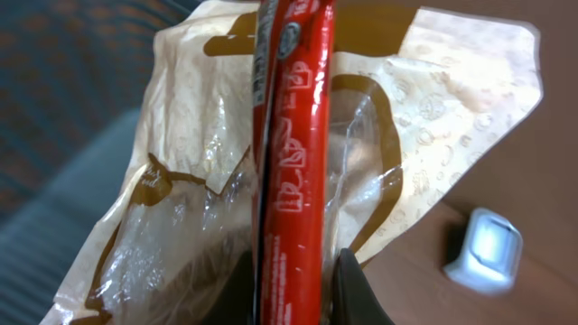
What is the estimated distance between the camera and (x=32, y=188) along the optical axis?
1.273ft

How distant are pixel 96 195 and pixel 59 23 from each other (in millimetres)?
230

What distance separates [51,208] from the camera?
0.400 m

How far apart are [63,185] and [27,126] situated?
10.4 cm

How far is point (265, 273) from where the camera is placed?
0.064 metres

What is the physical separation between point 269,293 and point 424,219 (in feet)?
2.046

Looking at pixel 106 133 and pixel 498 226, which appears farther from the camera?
pixel 498 226

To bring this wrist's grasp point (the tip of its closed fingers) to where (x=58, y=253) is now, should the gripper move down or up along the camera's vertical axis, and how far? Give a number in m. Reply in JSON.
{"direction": "down", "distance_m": 0.084}

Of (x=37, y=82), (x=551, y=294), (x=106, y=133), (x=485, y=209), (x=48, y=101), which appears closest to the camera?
(x=37, y=82)

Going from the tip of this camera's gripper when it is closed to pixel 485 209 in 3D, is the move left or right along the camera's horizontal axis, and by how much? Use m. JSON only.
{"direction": "right", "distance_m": 0.366}

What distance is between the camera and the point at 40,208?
1.293 ft

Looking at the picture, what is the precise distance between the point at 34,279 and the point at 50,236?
54 millimetres

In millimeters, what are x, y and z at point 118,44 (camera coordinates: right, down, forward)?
(-232, -161, 393)

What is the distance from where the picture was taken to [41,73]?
327 mm

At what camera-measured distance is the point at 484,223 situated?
53.3cm

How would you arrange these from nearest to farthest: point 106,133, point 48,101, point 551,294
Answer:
point 48,101, point 106,133, point 551,294

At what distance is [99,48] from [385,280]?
1.871ft

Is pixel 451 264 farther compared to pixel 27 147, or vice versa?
pixel 451 264

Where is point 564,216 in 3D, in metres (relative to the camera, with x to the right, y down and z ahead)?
(0.495, 0.095, 0.523)

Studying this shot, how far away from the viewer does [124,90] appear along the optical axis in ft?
1.492

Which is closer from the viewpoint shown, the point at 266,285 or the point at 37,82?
the point at 266,285

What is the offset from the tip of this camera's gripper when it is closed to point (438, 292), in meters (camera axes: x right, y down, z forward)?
(0.276, 0.207, 0.446)

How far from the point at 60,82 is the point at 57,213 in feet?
0.588

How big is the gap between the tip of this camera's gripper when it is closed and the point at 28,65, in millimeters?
377

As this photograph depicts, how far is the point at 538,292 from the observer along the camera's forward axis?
1.974ft

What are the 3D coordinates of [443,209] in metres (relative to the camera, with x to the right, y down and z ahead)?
(0.334, 0.101, 0.635)

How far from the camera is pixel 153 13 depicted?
0.368m
